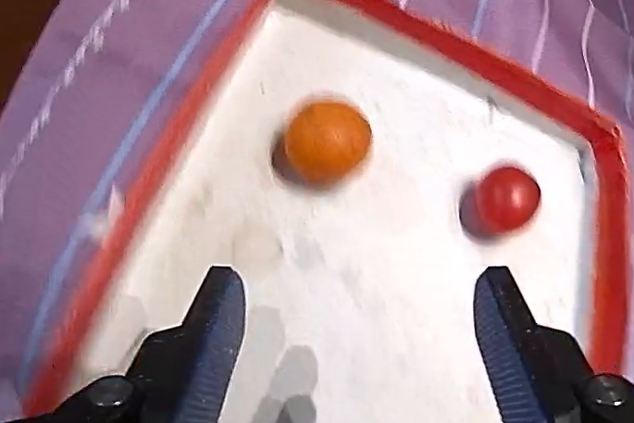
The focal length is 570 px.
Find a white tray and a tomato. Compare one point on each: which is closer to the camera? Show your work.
White tray: pixel (611, 176), depth ≈ 27.9 cm
Tomato: pixel (500, 199), depth ≈ 23.6 cm
Comparison: 23.6 < 27.9
Closer: tomato
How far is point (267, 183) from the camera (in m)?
0.23
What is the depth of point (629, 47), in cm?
37.6
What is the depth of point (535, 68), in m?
0.32
